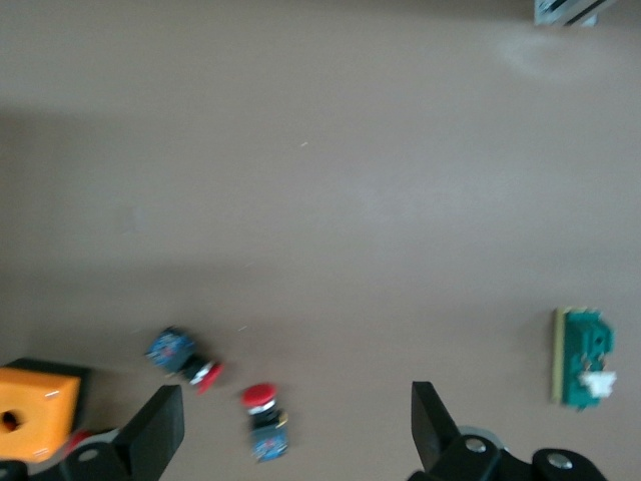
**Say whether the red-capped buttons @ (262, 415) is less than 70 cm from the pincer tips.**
Yes

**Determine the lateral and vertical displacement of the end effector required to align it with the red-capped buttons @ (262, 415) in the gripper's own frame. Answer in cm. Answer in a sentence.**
To line the gripper up with the red-capped buttons @ (262, 415) in its own frame, it should move 6 cm to the left and 15 cm down.

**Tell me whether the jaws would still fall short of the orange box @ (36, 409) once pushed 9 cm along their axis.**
Yes

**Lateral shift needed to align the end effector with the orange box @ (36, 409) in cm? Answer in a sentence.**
The side-to-side move that centers the gripper on the orange box @ (36, 409) is 27 cm to the left.

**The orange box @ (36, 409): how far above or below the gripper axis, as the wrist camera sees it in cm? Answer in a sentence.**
In the gripper's frame, the orange box @ (36, 409) sits relative to its pointing line, up or down, at 11 cm down.

